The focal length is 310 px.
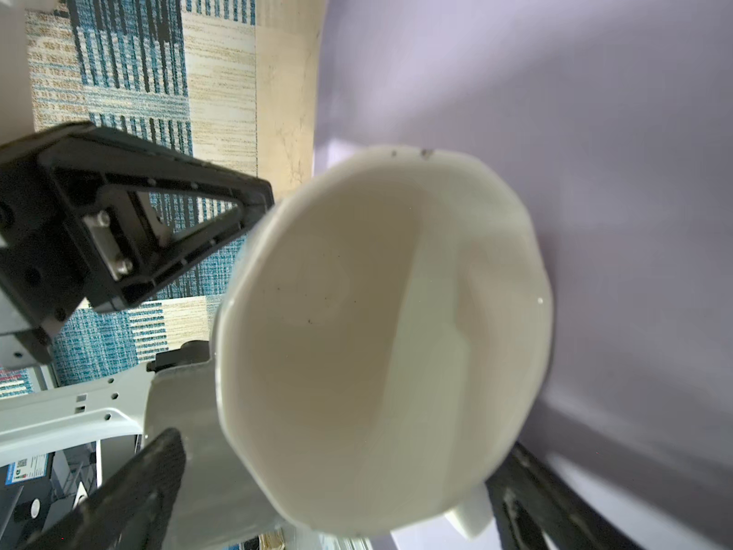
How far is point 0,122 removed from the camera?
0.099 metres

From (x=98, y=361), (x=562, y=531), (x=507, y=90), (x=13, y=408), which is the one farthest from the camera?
(x=98, y=361)

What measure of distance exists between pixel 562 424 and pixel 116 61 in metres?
0.652

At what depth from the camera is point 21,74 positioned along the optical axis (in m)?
0.107

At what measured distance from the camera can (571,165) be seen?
77mm

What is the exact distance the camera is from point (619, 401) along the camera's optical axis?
0.077 meters

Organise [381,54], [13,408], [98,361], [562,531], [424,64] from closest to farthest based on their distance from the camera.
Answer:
1. [562,531]
2. [424,64]
3. [381,54]
4. [13,408]
5. [98,361]

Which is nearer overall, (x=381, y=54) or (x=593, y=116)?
(x=593, y=116)

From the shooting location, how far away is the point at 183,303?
0.626 metres

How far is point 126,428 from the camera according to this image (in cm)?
30.4

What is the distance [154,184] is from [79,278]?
4.9 centimetres

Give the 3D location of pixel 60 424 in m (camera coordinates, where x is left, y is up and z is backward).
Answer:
(0.303, -0.138, -0.275)

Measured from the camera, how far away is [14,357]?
9.9 cm

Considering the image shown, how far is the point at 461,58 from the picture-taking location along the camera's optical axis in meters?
0.103

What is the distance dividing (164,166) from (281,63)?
267 mm

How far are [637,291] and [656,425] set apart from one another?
1.04 inches

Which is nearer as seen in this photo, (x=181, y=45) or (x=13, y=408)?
(x=13, y=408)

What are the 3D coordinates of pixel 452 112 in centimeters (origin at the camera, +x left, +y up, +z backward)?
(-2.8, 5.1, -10.7)

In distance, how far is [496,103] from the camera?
9.2 cm

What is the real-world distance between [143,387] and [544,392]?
373 mm

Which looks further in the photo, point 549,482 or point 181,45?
point 181,45

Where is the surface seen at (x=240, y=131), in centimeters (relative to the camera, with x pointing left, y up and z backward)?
(23.4, 24.7, -54.7)

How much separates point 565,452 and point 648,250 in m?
0.054
